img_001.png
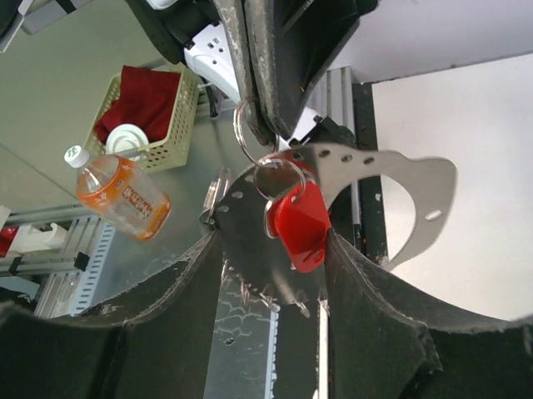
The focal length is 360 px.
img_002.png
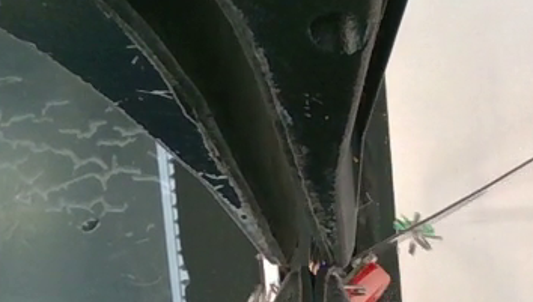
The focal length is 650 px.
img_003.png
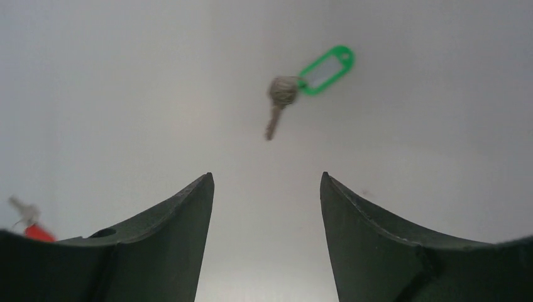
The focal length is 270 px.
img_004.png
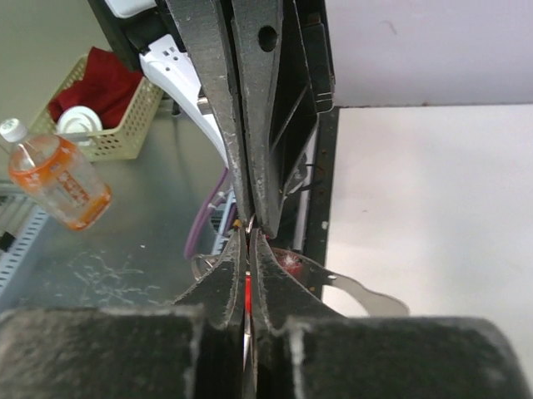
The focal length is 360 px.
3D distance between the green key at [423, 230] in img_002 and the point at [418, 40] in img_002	12.9 centimetres
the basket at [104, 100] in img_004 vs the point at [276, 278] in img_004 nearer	the point at [276, 278] in img_004
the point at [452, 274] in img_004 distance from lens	46.0 centimetres
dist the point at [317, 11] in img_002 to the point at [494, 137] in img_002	38.3 centimetres
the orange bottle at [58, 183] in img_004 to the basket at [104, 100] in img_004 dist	29.3 centimetres
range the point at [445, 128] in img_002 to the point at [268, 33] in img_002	37.7 centimetres
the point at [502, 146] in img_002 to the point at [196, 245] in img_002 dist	22.3 centimetres
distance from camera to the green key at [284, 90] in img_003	22.7 centimetres
